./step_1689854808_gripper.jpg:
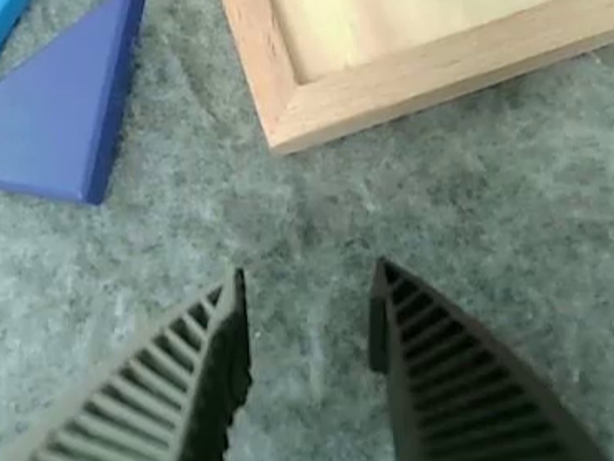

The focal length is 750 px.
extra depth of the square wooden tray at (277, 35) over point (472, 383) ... 1.8 in.
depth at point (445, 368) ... 4.0 in.
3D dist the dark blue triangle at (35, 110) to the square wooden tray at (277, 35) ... 2.0 in.
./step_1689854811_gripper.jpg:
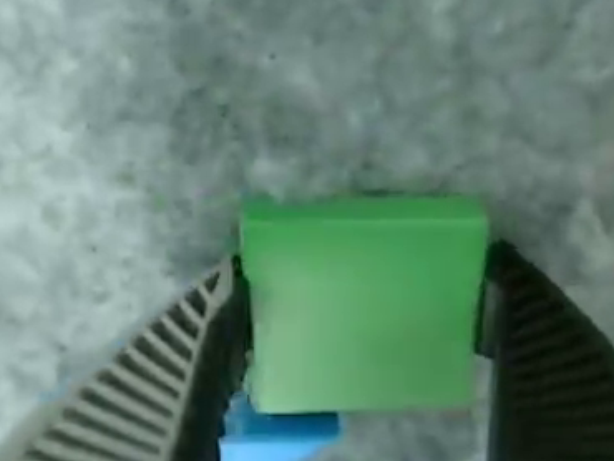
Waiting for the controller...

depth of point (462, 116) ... 4.4 in.
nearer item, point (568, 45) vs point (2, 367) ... Point (568, 45).
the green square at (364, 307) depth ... 4.7 in.
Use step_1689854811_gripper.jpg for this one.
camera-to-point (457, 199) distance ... 4.6 in.
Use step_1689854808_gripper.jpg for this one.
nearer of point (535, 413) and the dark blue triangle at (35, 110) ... Point (535, 413).
